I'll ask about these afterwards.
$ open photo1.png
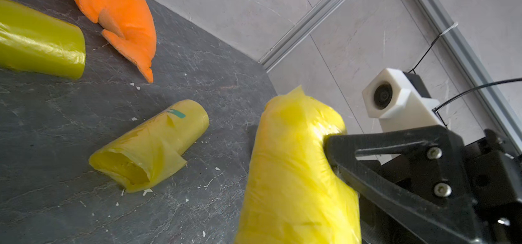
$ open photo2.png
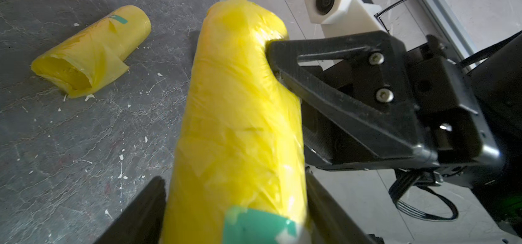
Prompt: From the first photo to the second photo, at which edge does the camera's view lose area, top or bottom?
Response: top

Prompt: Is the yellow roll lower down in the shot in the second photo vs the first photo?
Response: no

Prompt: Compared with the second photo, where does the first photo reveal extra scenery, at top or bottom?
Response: top

